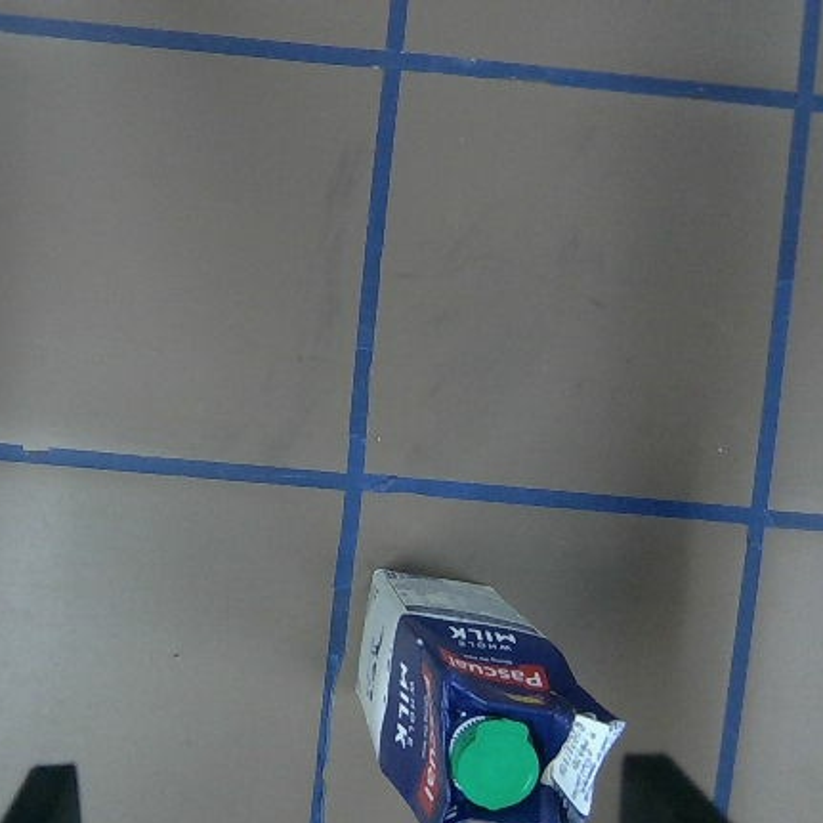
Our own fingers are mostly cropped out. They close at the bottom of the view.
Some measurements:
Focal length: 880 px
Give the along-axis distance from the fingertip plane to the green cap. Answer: 6.3 in.
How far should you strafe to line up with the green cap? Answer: 2.6 in right.
